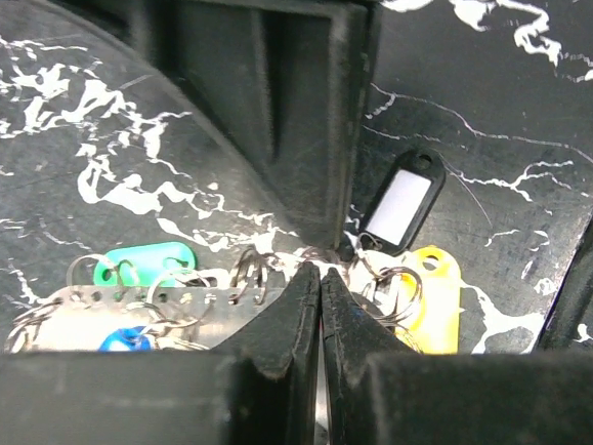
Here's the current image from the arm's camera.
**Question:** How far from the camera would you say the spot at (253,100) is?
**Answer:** ~0.134 m

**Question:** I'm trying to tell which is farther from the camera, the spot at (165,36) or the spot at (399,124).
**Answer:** the spot at (399,124)

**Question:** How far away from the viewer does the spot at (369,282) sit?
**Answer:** ~0.169 m

